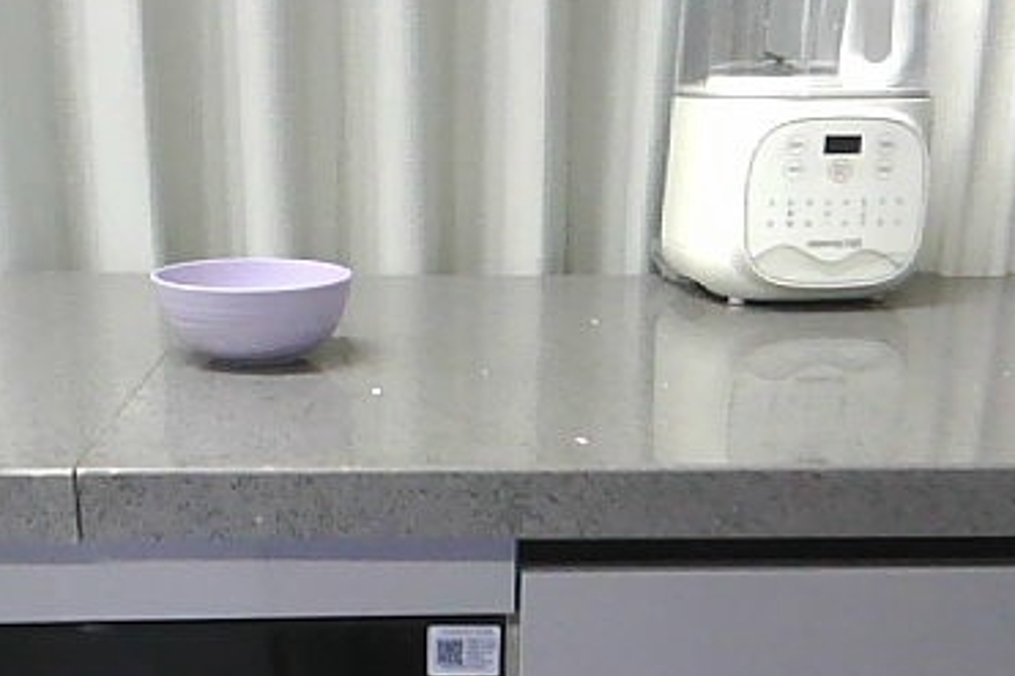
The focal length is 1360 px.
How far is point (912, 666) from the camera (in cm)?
75.4
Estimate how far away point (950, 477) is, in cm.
70.8
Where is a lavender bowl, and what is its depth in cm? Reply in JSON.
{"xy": [247, 310], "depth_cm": 86.1}
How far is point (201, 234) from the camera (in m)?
1.309
